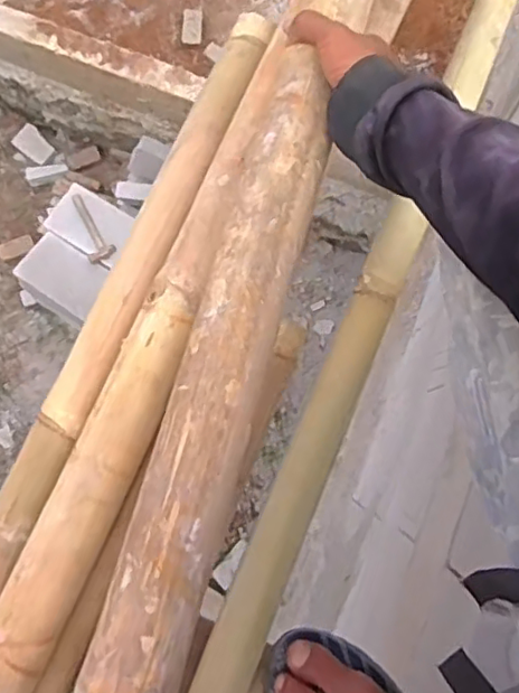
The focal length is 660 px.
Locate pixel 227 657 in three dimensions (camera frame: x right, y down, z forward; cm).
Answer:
(-2.6, 25.9, 58.0)

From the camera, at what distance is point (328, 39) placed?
0.490 meters

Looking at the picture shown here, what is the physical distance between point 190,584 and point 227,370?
0.143 metres

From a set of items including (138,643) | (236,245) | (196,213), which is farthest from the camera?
(196,213)

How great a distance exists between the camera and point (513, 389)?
0.443 m

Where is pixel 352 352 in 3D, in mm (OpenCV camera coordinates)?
(90, 4, 629)

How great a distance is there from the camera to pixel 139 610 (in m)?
0.440

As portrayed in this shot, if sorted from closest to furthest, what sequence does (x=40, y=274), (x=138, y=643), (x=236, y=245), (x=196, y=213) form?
(x=138, y=643) → (x=236, y=245) → (x=196, y=213) → (x=40, y=274)

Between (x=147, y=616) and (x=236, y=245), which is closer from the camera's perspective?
(x=147, y=616)

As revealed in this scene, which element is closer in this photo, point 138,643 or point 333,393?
point 138,643

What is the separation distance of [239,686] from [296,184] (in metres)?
0.421

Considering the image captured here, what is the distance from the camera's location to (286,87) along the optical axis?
0.517m

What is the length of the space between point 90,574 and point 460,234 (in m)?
0.388

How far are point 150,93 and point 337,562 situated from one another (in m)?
1.949

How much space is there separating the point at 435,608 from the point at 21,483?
554mm

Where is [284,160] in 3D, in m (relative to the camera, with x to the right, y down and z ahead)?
(0.020, -0.144, 0.501)

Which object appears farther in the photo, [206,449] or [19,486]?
[19,486]

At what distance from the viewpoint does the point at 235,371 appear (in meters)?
0.472

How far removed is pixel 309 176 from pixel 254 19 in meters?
0.254

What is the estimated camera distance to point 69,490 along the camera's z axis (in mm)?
546

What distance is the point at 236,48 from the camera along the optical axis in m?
0.653

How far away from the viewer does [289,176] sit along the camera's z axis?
50.0cm

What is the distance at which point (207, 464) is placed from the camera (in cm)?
45.7
